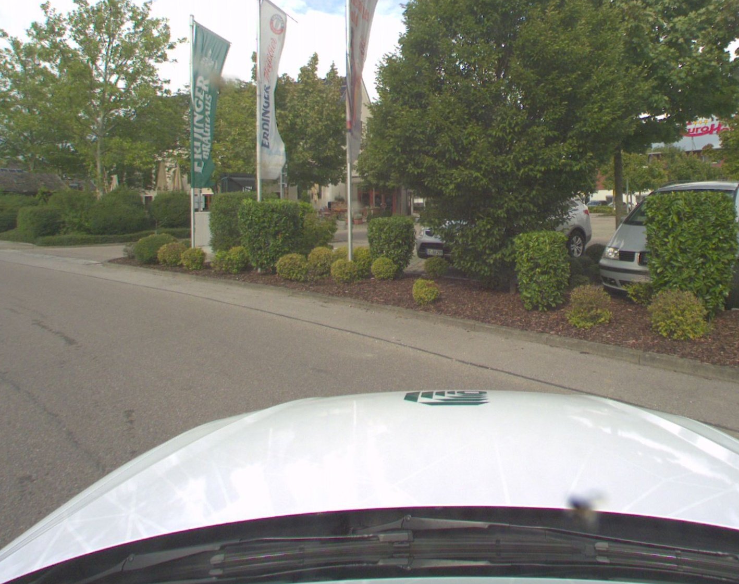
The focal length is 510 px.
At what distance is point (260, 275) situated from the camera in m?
10.9

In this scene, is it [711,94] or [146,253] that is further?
[146,253]

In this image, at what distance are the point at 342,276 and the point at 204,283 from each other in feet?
11.7

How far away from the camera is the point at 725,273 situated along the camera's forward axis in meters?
5.08

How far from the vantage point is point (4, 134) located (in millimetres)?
38038

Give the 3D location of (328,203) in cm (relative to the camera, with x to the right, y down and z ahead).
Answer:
(-334, -761, 4418)

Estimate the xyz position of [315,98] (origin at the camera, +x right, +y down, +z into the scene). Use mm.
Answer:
(-1862, -6674, 17256)

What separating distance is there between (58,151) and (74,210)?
3001 centimetres

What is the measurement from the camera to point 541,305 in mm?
6115

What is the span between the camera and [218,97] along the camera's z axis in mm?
15013

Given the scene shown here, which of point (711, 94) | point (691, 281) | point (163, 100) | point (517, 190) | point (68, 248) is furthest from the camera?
point (163, 100)

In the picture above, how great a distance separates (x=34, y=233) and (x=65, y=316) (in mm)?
17382

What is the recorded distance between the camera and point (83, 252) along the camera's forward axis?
805 inches

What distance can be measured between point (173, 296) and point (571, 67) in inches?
304

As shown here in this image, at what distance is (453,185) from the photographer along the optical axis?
19.9ft

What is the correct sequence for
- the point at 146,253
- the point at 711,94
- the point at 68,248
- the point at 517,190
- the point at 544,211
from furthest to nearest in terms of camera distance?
the point at 68,248, the point at 146,253, the point at 711,94, the point at 544,211, the point at 517,190

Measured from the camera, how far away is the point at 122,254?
18.9 metres

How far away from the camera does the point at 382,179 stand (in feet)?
110

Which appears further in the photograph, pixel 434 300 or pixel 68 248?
pixel 68 248

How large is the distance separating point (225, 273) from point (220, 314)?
399 cm

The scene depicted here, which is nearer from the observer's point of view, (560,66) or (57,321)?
(560,66)

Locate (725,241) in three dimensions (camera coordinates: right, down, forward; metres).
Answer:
(3.86, -0.49, 5.00)

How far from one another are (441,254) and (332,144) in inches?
359
